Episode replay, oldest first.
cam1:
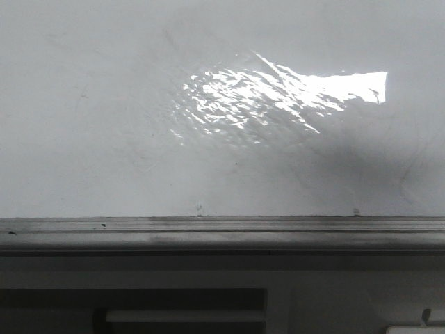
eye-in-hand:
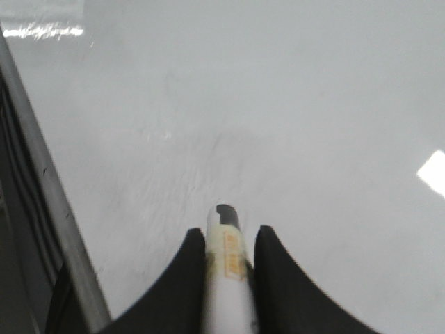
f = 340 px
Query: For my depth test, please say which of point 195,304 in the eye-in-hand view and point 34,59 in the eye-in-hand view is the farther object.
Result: point 34,59 in the eye-in-hand view
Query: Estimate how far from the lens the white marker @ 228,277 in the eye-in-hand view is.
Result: 3.8 in
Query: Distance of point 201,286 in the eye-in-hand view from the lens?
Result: 3.6 in
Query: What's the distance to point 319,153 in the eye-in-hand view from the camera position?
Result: 11.2 in
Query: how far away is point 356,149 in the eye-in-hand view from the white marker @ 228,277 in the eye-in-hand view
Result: 8.4 in
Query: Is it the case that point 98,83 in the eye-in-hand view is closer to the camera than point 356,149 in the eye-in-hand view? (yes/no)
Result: no
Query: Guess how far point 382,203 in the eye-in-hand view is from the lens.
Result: 10.1 in
